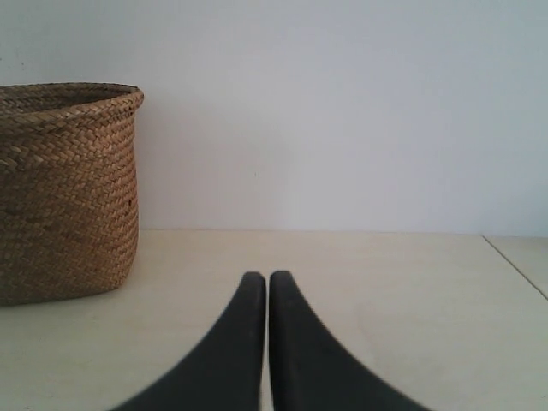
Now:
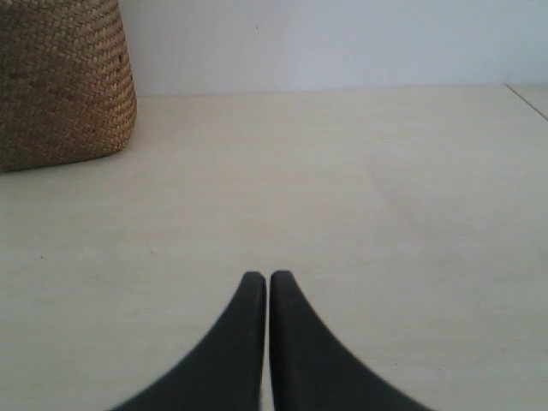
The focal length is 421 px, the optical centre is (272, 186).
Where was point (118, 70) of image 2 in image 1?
[126, 213]
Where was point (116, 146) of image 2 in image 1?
[114, 284]
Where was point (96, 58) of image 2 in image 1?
[108, 205]
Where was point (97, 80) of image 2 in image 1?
[106, 223]
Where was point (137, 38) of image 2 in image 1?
[146, 178]
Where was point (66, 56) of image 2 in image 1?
[82, 203]
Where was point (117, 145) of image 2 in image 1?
[115, 283]
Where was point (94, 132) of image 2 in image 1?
[95, 271]
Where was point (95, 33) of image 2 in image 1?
[111, 183]
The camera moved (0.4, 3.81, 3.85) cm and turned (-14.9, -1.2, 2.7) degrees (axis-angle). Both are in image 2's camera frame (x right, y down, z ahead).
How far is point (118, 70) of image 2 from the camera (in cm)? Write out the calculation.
In image 1: (126, 213)
Lens distortion: small
With the camera's turn undone = (126, 213) rotated by (14.9, 1.2, -2.7) degrees = (133, 109)
Parallax in y = 109 − 70 = 39 px
Pixels from centre = 109 − 186 = -77 px
Depth = (focal length × move down − pixels from centre × move ahead) / parallax = (421 × 3.81 − (-77) × 3.85) / 39 = (1604.01 − (-296.45)) / 39 = 1900.46 / 39 = 48.7 cm
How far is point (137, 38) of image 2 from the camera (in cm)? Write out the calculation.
In image 1: (146, 178)
Lens distortion: small
With the camera's turn undone = (146, 178) rotated by (14.9, 1.2, -2.7) degrees = (148, 72)
Parallax in y = 72 − 38 = 34 px
Pixels from centre = 72 − 186 = -114 px
Depth = (focal length × move down − pixels from centre × move ahead) / parallax = (421 × 3.81 − (-114) × 3.85) / 34 = (1604.01 − (-438.9)) / 34 = 2042.91 / 34 = 60.1 cm
